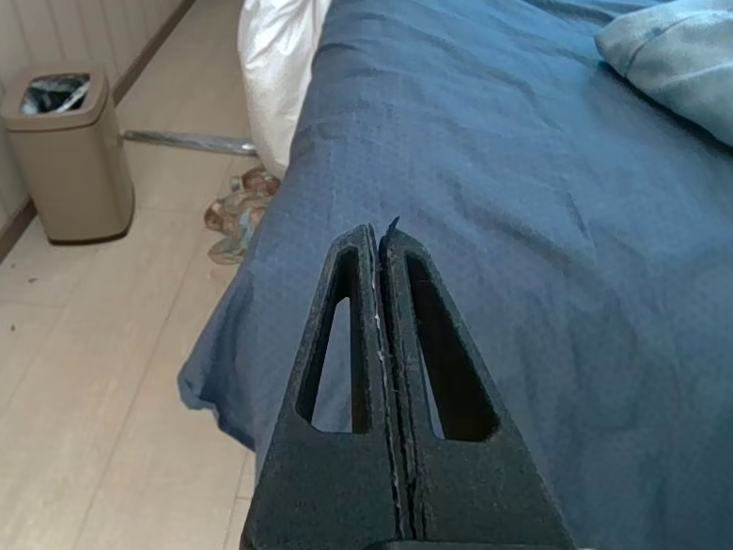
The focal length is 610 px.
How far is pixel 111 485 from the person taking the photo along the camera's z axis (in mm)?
909

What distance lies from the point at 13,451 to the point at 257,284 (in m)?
0.75

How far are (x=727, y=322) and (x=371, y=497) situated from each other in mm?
404

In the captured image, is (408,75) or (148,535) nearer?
(408,75)

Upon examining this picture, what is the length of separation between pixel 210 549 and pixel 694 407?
2.282 ft

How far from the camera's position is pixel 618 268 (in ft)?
1.36

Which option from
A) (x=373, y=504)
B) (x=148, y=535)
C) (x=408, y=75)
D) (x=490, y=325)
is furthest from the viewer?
(x=148, y=535)

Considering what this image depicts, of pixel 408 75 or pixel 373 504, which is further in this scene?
pixel 408 75

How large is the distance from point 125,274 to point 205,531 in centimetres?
55.6

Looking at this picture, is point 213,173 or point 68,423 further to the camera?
point 213,173

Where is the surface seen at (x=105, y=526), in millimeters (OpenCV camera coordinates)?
(-383, 369, 867)

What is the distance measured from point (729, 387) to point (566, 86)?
11.69 inches

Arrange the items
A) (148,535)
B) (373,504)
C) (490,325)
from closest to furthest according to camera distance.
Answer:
1. (373,504)
2. (490,325)
3. (148,535)

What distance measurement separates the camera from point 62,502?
882 millimetres

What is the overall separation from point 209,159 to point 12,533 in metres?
0.91

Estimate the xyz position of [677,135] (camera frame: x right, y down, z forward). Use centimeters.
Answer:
(25.4, -11.5, 51.8)

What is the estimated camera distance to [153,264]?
1228 mm

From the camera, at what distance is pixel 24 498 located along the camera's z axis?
879mm

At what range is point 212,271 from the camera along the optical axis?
1235mm

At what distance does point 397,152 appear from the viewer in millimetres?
468

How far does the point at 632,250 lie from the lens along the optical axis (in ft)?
1.39

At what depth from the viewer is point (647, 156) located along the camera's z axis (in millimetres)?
494

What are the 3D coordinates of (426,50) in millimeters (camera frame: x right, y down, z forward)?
(57, -218, 595)
